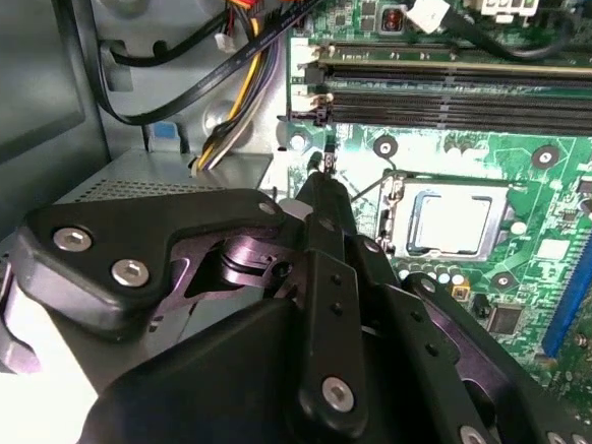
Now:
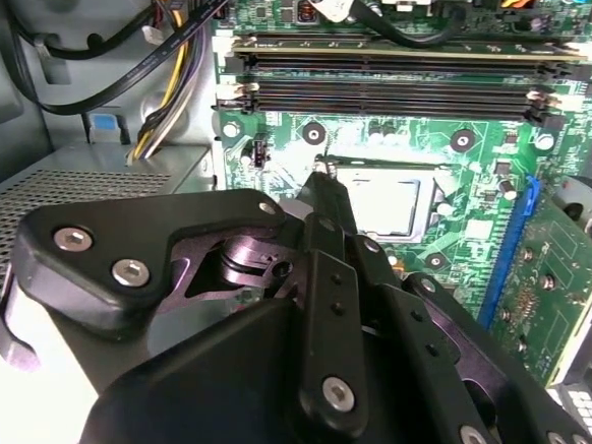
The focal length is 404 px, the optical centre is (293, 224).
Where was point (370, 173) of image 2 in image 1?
[441, 188]
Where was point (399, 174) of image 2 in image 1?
[470, 190]
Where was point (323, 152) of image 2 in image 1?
[393, 166]
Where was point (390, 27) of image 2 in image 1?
[487, 39]
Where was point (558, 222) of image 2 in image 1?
out of view
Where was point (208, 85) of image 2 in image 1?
[277, 95]
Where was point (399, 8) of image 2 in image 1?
[498, 19]
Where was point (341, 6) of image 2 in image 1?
[432, 15]
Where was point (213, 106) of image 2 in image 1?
[279, 116]
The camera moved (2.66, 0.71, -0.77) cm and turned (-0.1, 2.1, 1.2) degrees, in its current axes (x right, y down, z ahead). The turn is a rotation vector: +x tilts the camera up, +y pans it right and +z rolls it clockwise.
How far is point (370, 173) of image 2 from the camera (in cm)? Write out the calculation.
Match in image 1: (441, 188)
Lens distortion: small
Corrected for the turn = (441, 188) rotated by (0.1, -2.1, -1.2) degrees = (424, 185)
Parallax in x = 424 − 370 = 54 px
Pixels from centre = 424 − 293 = 131 px
Depth = (focal length × move right − pixels from centre × move ahead) / parallax = (404 × 2.66 − 131 × (-0.77)) / 54 = (1074.64 − (-100.87)) / 54 = 1175.51 / 54 = 21.8 cm
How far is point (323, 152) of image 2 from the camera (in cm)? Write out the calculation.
Match in image 1: (393, 166)
Lens distortion: small
Corrected for the turn = (393, 166) rotated by (0.1, -2.1, -1.2) degrees = (376, 164)
Parallax in x = 376 − 323 = 53 px
Pixels from centre = 376 − 293 = 83 px
Depth = (focal length × move right − pixels from centre × move ahead) / parallax = (404 × 2.66 − 83 × (-0.77)) / 53 = (1074.64 − (-63.91)) / 53 = 1138.55 / 53 = 21.5 cm
